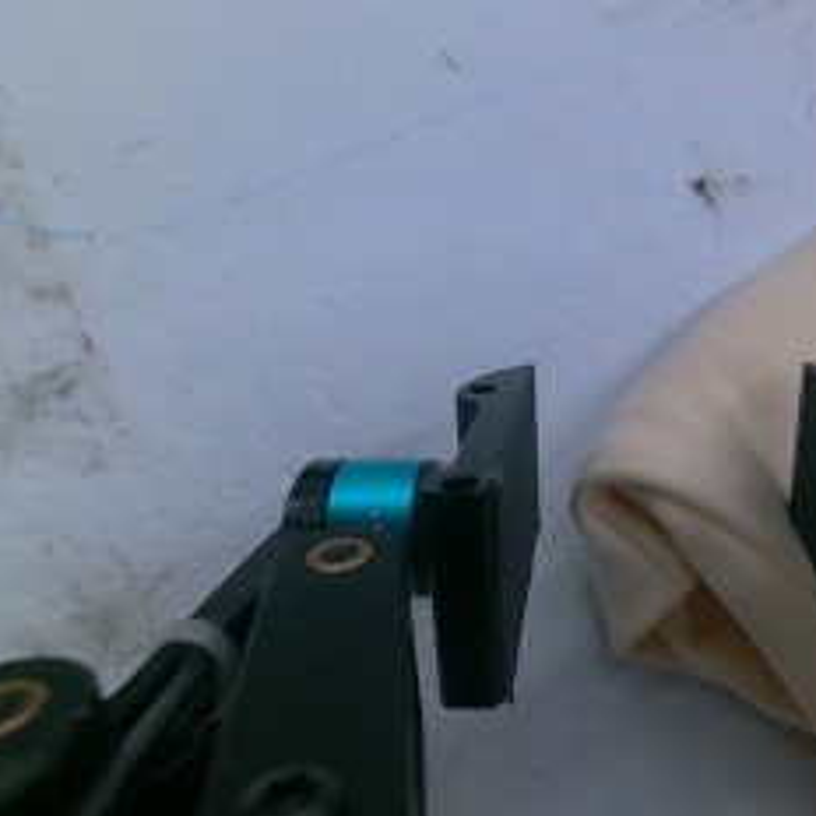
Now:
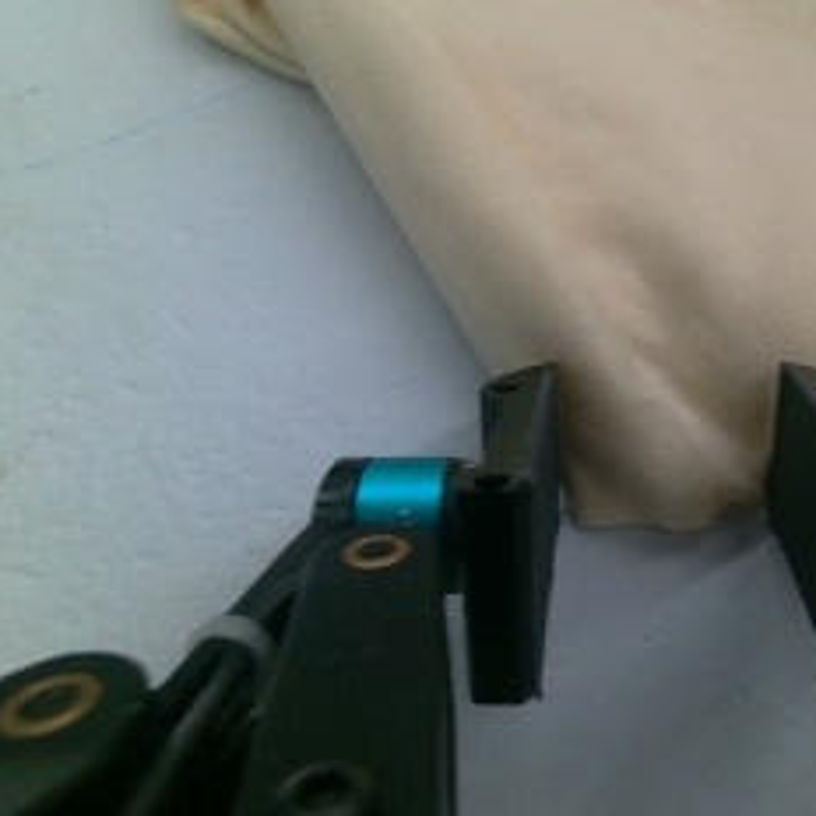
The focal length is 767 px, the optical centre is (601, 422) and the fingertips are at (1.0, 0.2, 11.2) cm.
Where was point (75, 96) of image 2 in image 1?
[189, 150]
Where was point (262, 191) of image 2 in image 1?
[396, 266]
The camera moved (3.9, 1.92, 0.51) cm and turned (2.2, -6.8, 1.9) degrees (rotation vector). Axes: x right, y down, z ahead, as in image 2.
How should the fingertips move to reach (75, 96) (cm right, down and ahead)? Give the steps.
In image 1: (189, 150)
Lens distortion: small
With the camera's turn undone = (189, 150) rotated by (-2.2, 6.8, -1.9) degrees = (296, 208)
Parallax in x = 296 − 75 = 221 px
Pixels from centre = 296 − 601 = -305 px
Depth = (focal length × move right − pixels from centre × move ahead) / parallax = (767 × 3.9 − (-305) × 0.51) / 221 = (2991.3 − (-155.55)) / 221 = 3146.85 / 221 = 14.2 cm
Right of the camera ≈ -9.8 cm
Down from the camera ≈ -6.2 cm
From the fingertips = (right, down, depth) − fingertips = (-9.8, -6.2, 14.2) − (1.0, 0.2, 11.2) = (-10.8, -6.4, 3.0) cm
Between the fingers? no
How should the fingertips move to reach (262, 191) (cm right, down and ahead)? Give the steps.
In image 1: (396, 266)
Lens distortion: small
With the camera's turn undone = (396, 266) rotated by (-2.2, 6.8, -1.9) degrees = (488, 305)
Parallax in x = 488 − 262 = 226 px
Pixels from centre = 488 − 601 = -113 px
Depth = (focal length × move right − pixels from centre × move ahead) / parallax = (767 × 3.9 − (-113) × 0.51) / 226 = (2991.3 − (-57.63)) / 226 = 3048.93 / 226 = 13.5 cm
Right of the camera = (x − centre x) × depth / focal length = (262 − 601) × 13.5 / 767 = -6.0 cm
Down from the camera = (y − centre y) × depth / focal length = (191 − 422) × 13.5 / 767 = -4.1 cm
From the fingertips = (right, down, depth) − fingertips = (-6.0, -4.1, 13.5) − (1.0, 0.2, 11.2) = (-7.0, -4.3, 2.3) cm
Between the fingers? no
